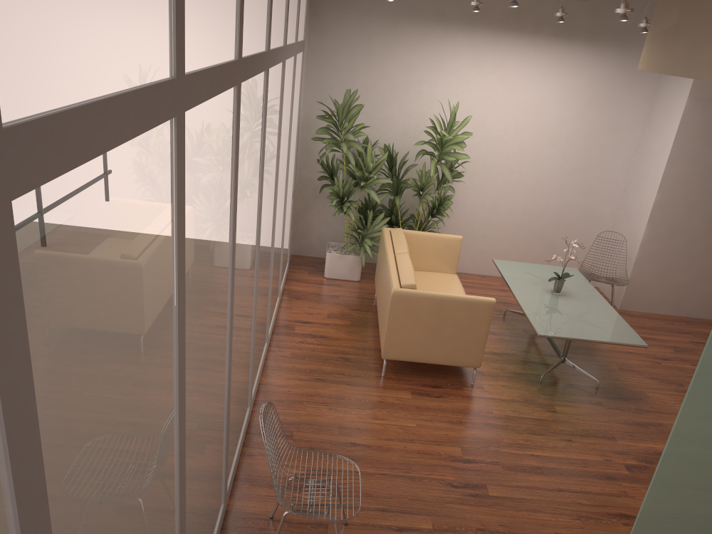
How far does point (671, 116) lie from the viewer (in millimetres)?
6947

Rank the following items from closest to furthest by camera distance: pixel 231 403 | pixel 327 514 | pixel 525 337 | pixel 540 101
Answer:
pixel 327 514 < pixel 231 403 < pixel 525 337 < pixel 540 101

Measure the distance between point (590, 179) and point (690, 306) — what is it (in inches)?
75.6

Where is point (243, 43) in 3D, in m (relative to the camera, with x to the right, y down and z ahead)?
(-0.49, -0.96, 2.81)

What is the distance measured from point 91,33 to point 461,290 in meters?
5.39

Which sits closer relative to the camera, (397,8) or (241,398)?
(241,398)

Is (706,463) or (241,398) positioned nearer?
(706,463)

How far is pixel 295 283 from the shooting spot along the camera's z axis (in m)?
7.07

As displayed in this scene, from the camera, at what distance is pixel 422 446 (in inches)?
175

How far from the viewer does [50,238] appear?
1.04m

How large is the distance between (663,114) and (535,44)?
1.61 meters

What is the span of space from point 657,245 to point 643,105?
160cm

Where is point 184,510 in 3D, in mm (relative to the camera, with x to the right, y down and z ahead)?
(-659, 936, 2334)

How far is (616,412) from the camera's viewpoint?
205 inches

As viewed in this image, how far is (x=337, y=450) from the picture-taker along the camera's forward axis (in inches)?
169

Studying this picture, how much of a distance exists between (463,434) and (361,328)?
1.83 metres

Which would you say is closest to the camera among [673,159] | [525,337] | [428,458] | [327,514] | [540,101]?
[327,514]

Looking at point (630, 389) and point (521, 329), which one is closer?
point (630, 389)

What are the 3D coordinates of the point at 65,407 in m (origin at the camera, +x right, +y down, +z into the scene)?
(-0.54, 0.26, 1.14)

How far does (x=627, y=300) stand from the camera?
24.4 ft

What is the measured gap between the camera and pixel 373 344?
19.3 ft

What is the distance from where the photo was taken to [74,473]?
47.6 inches

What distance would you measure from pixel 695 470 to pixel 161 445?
2747mm
